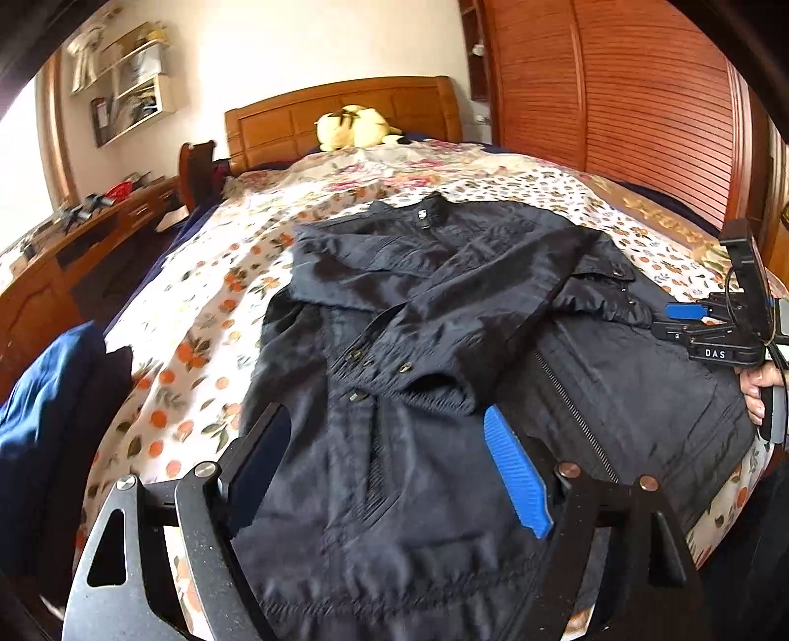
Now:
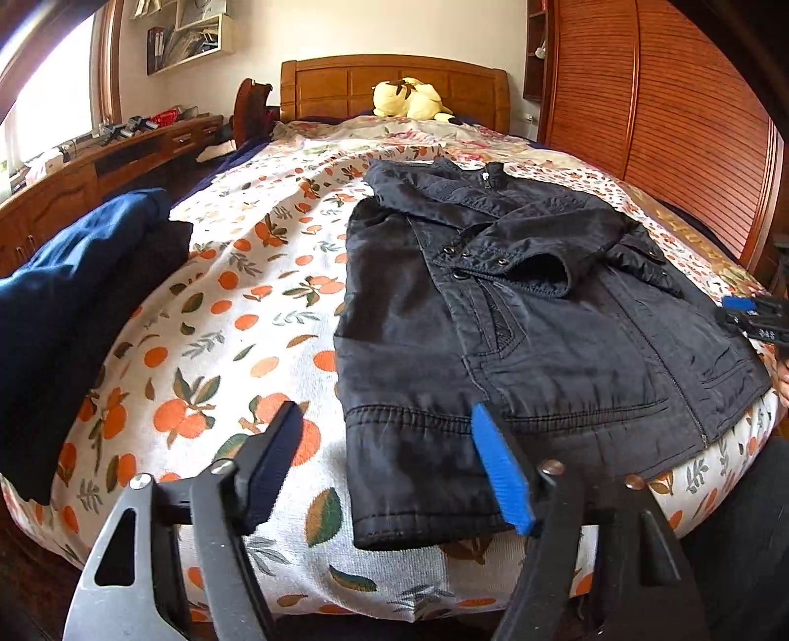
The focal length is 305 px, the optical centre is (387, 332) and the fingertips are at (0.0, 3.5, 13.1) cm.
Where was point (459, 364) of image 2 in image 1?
[321, 537]
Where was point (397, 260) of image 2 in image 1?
[295, 383]
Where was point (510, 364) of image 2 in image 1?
[369, 538]
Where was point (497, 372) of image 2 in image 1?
[353, 548]
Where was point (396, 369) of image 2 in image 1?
[256, 553]
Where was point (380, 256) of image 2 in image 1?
[275, 386]
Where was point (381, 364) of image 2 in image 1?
[244, 548]
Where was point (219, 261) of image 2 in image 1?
[149, 397]
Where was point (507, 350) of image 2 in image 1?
[373, 517]
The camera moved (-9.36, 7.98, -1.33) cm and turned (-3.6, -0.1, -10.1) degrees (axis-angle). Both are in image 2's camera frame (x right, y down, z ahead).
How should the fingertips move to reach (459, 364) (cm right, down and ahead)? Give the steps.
Match in image 1: (321, 537)
Lens distortion: too large to triangulate
Depth ≈ 15.6 cm
Right of the camera = (x - centre x) × depth / focal length = (459 - 387) × 15.6 / 305 = 3.7 cm
Down from the camera = (y - centre y) × depth / focal length = (364 - 332) × 15.6 / 305 = 1.6 cm
Offset = (right, down, depth) - fingertips = (3.7, 1.6, 15.6) - (0.0, 3.5, 13.1) = (3.7, -1.9, 2.5) cm
Would the fingertips close on that exact spot? no
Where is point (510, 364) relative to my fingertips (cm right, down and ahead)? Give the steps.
Match in image 1: (369, 538)
Lens distortion: too large to triangulate
Depth ≈ 15.3 cm
Right of the camera ≈ 6.6 cm
Down from the camera ≈ 1.7 cm
Offset = (right, down, depth) - fingertips = (6.6, 1.7, 15.3) - (0.0, 3.5, 13.1) = (6.6, -1.8, 2.2) cm
Would the fingertips close on that exact spot? no
